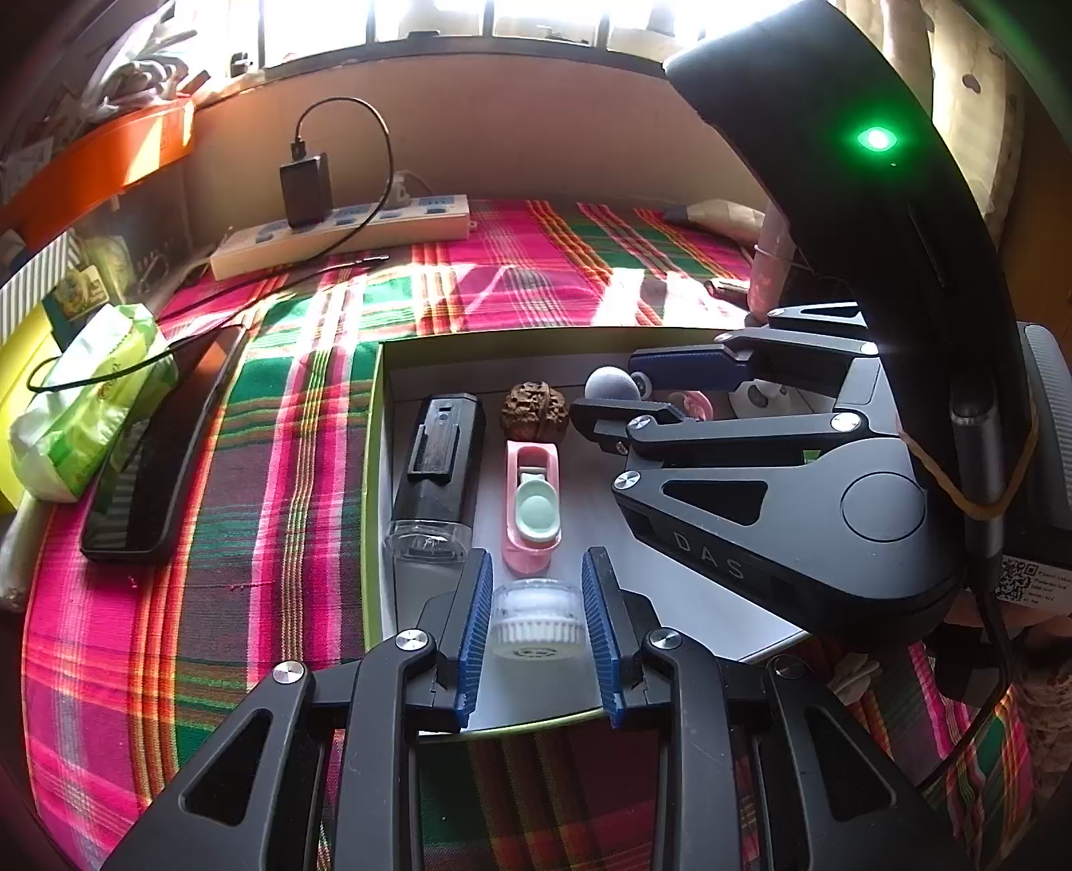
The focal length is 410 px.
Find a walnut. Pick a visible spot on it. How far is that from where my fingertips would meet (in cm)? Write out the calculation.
Where the fingertips would meet: pixel (535, 563), depth ≈ 13.1 cm
Walnut: pixel (534, 410), depth ≈ 15.7 cm
Ahead = object depth - fingertip depth = 15.7 - 13.1 = 2.6 cm
Right of the fingertips ≈ 0.0 cm
Down from the fingertips ≈ -5.2 cm
Total distance = sqrt(ahead^2 + right^2 + down^2) = sqrt(2.6^2 + 0.0^2 + (-5.2)^2) = 5.8 cm
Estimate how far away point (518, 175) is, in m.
0.424
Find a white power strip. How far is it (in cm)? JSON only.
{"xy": [422, 228], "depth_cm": 30.5}
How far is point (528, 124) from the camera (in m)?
0.378
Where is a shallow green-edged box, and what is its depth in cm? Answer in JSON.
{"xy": [373, 428], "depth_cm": 13.4}
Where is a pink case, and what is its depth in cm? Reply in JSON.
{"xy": [532, 503], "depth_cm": 13.1}
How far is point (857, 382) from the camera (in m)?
0.081
